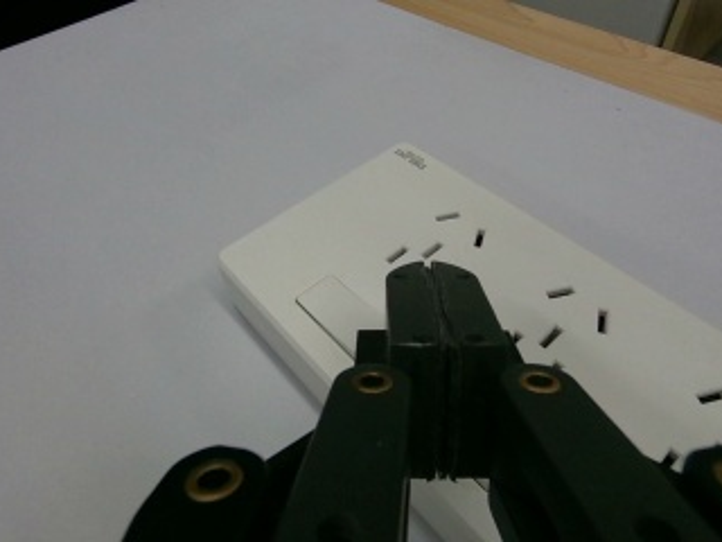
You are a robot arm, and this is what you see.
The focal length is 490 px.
Input: From the camera, how far is point (x=71, y=421) in cm?
Output: 15.3cm
Input: What's the length of the vector from point (x=219, y=75) to point (x=208, y=235) in cm?
Output: 13.1cm
Input: Depth-wise, which is further back, point (x=208, y=235) or point (x=506, y=294)?
Output: point (x=208, y=235)
Input: From where this photo was taken, how far away is point (x=219, y=75) in cm?
Output: 28.5cm
Input: Farther one, point (x=16, y=283) or point (x=134, y=412)?
Output: point (x=16, y=283)
Input: What's the length of the vector from point (x=16, y=283) to point (x=506, y=294) in cm?
Output: 18.2cm
Input: the depth at point (x=197, y=66) in cm?
Output: 29.5cm
